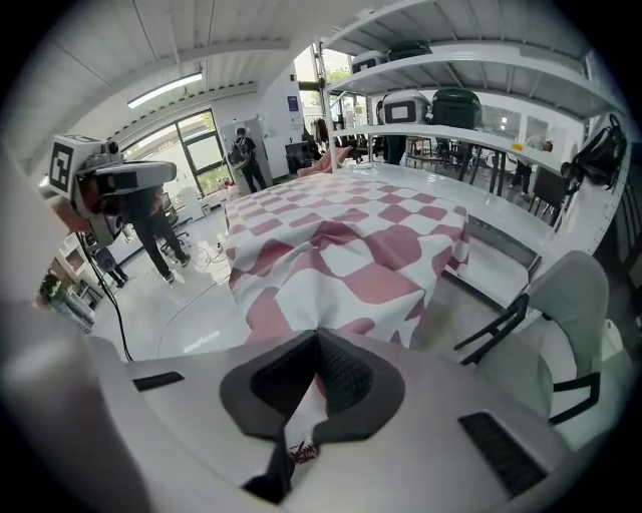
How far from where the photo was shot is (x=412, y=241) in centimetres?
26.5

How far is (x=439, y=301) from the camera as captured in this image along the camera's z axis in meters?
0.88

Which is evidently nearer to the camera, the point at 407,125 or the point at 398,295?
the point at 398,295

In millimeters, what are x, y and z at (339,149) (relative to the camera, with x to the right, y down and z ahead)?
(286, -1449, 1865)

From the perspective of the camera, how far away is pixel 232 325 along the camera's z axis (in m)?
1.00

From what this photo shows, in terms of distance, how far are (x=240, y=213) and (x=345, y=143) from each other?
273.8cm

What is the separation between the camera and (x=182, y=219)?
3.01 metres

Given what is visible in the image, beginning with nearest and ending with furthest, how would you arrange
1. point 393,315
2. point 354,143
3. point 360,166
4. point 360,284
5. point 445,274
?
point 393,315
point 360,284
point 445,274
point 360,166
point 354,143

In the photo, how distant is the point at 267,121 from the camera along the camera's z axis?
306.9 centimetres

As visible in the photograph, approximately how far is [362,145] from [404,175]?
1981 mm

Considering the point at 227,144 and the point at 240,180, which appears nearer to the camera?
the point at 227,144

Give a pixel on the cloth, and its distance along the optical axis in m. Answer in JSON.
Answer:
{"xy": [341, 241], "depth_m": 0.289}

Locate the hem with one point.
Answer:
(302,422)

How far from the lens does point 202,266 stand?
162.2cm

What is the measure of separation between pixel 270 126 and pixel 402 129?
396.0 centimetres

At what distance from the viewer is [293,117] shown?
339.2 centimetres

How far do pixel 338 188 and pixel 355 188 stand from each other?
2.71 inches

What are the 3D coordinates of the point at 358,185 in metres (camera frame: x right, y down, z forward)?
(0.162, -0.278, 0.581)

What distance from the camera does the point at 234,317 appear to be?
105.0cm
